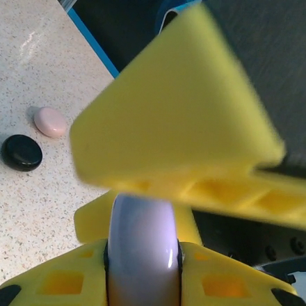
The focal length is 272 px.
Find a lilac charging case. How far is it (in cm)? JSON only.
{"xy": [143, 235], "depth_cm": 7.2}
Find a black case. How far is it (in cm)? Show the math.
Position in the image: (22, 152)
Endpoints: (3, 144), (40, 162)
Span in the image = √((40 - 3)² + (162 - 144)²) = 41 px
True span ≈ 4.7 cm
Distance from the camera = focal length · true span / span in the image = 272 · 4.7 / 41 = 31.2 cm
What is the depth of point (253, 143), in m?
0.04
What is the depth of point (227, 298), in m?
0.06
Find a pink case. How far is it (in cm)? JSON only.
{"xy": [51, 122], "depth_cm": 38.6}
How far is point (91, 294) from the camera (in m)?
0.06
